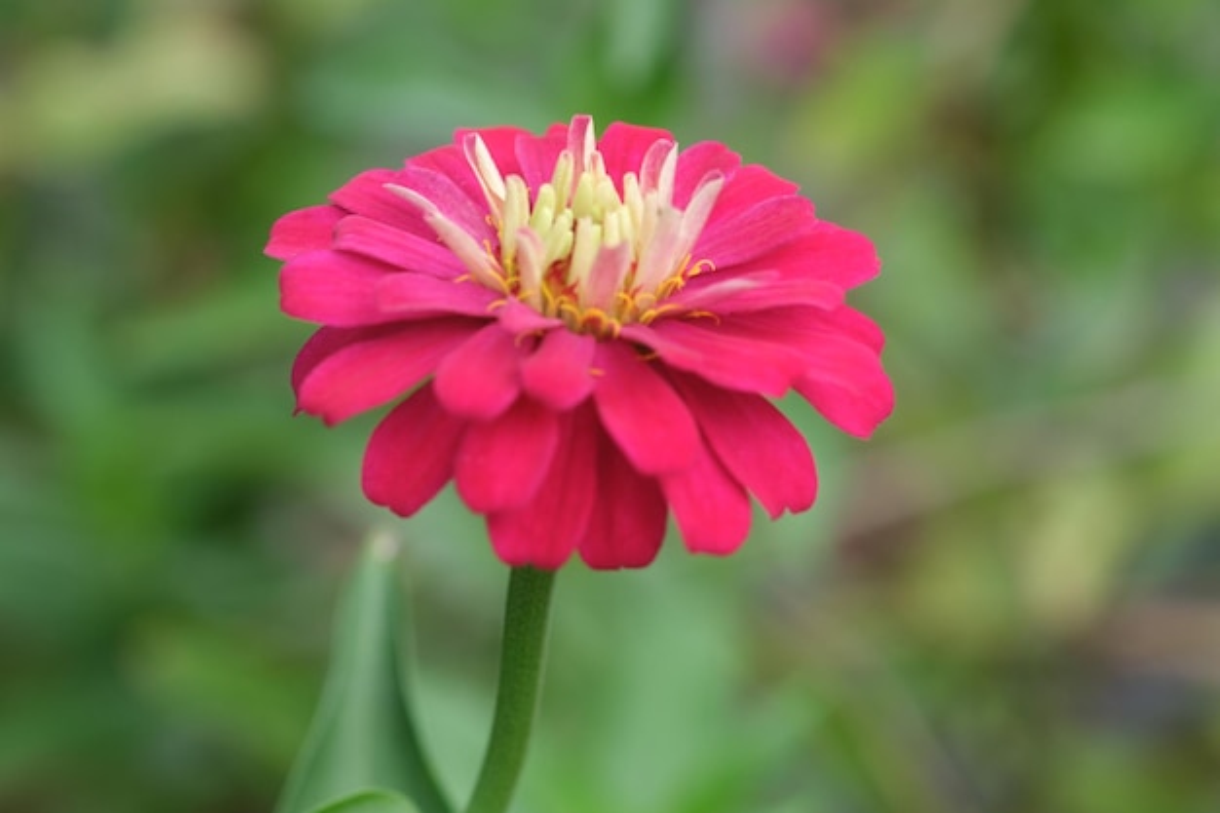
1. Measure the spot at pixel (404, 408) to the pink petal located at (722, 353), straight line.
around 3.3 centimetres
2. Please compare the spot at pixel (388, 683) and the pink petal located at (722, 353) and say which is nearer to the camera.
the pink petal located at (722, 353)
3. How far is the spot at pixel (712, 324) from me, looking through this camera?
around 27.1 centimetres
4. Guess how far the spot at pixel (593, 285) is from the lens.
around 26.6 centimetres
